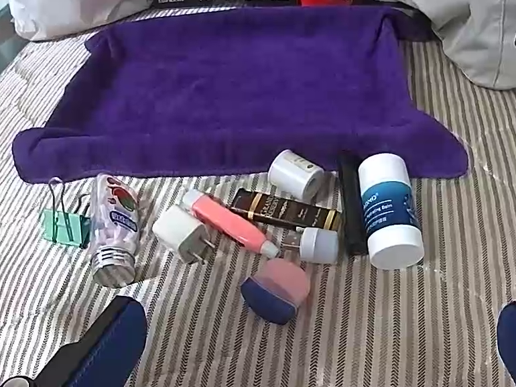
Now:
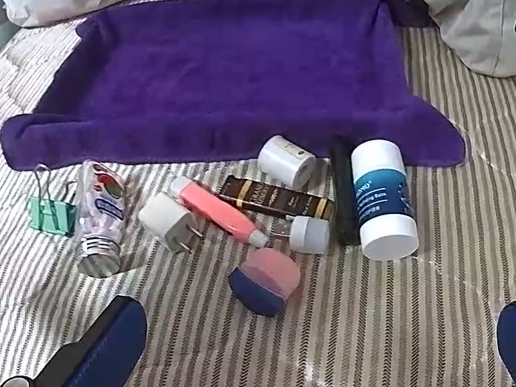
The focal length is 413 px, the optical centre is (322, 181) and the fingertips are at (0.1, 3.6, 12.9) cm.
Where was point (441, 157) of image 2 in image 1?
[445, 169]
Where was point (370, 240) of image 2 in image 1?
[377, 250]
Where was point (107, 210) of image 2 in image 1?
[121, 222]
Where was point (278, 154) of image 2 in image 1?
[287, 168]
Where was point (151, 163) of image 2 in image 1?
[163, 177]
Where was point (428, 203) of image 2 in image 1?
[432, 213]
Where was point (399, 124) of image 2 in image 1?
[403, 138]
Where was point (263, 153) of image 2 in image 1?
[273, 167]
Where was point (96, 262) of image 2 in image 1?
[111, 273]
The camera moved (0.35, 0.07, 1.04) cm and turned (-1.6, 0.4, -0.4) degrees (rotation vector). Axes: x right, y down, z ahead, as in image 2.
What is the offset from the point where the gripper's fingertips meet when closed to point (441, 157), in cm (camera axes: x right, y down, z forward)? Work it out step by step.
Match in image 1: (445, 169)
Lens distortion: small
Without the rotation = (445, 169) rotated by (1.6, -0.4, 0.4) degrees = (442, 158)
Shift in x = 442 − 441 = 1 px, too small to triangulate
Depth by eye ≈ 30.5 cm
Right of the camera ≈ 9.1 cm
Down from the camera ≈ -1.9 cm
Offset = (right, down, depth) − fingertips = (9.1, -1.9, 30.5) − (0.1, 3.6, 12.9) = (9.0, -5.5, 17.6) cm
Between the fingers? no
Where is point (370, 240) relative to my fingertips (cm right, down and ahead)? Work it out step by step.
Match in image 1: (377, 250)
Lens distortion: small
Without the rotation = (377, 250) rotated by (1.6, -0.4, 0.4) degrees = (373, 239)
Shift in x = 373 − 370 = 3 px, too small to triangulate
Depth by eye ≈ 24.1 cm
Right of the camera = (x − centre x) × depth / focal length = (370 − 322) × 24.1 / 413 = 2.8 cm
Down from the camera = (y − centre y) × depth / focal length = (240 − 181) × 24.1 / 413 = 3.4 cm
Offset = (right, down, depth) − fingertips = (2.8, 3.4, 24.1) − (0.1, 3.6, 12.9) = (2.7, -0.2, 11.2) cm
Between the fingers? no
